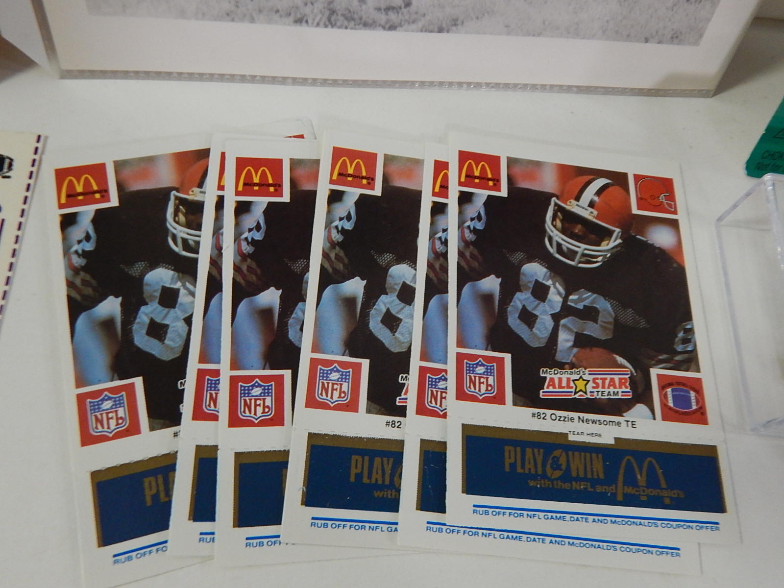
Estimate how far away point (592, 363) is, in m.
0.182
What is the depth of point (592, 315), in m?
0.182
